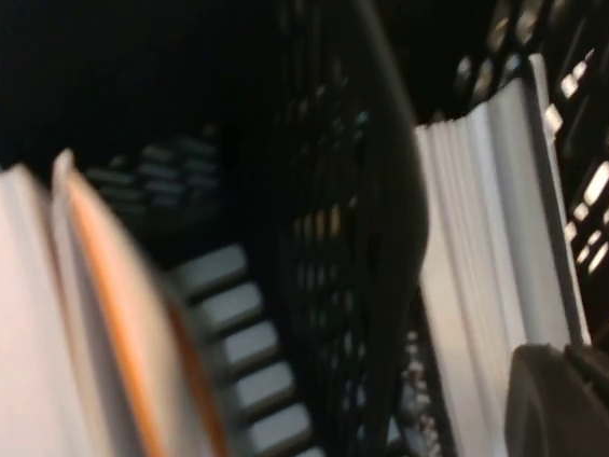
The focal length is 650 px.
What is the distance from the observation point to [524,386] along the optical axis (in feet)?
0.34

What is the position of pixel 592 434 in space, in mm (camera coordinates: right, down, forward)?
(36, 26, 82)

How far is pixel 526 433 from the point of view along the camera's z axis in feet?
0.34

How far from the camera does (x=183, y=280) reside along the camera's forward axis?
33.9 cm

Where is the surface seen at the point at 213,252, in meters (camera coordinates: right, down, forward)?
(-0.048, 0.013, 0.345)

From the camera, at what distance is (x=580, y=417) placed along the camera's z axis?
0.09 m

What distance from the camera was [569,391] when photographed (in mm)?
94

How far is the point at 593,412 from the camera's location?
0.288 ft

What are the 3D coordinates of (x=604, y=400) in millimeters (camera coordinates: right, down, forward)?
(42, 24, 92)

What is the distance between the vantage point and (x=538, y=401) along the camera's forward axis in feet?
0.31

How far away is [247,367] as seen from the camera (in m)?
0.33

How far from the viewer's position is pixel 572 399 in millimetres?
92
